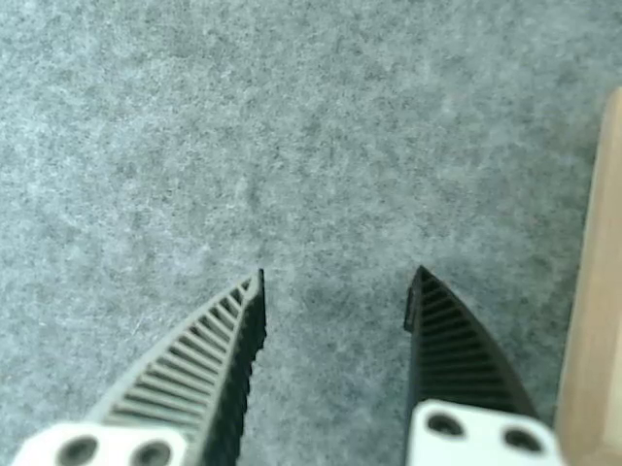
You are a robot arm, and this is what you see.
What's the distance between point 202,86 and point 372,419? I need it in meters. 0.119 metres.
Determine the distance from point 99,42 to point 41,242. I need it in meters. 0.073 metres.
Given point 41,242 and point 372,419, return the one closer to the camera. Point 372,419.
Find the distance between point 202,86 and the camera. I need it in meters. 0.151 metres.
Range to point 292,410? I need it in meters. 0.131 metres.
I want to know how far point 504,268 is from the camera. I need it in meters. 0.131 metres.
